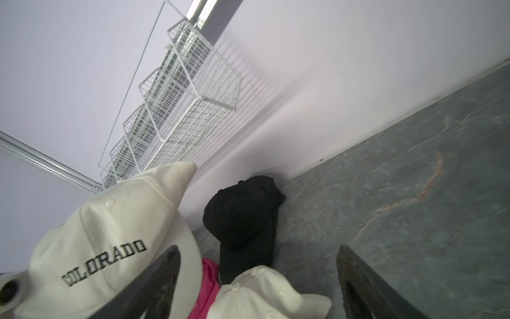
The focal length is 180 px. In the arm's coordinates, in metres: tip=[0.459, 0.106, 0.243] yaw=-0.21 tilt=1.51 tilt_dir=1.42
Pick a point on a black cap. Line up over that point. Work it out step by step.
Black cap: at (243, 218)
Going straight down, the gripper lands: below the image
Error right in the image ≈ -0.187 m
Error up in the image ≈ 0.218 m
Image right, in the arm's axes = (cos(yaw), sin(yaw)) = (cos(-0.21), sin(-0.21)) = (0.978, -0.208)
Image up, in the arm's axes = (-sin(yaw), cos(yaw)) = (0.208, 0.978)
Move = error right × image right + error up × image up = -0.187 × (0.978, -0.208) + 0.218 × (0.208, 0.978) = (-0.138, 0.252) m
New position = tip + move = (0.459, 0.106) + (-0.138, 0.252) = (0.321, 0.358) m
Distance to move = √((-0.138)² + 0.252²) = 0.287 m
Lined up before the move (within 0.02 m)? 0.287 ≥ 0.02, so no
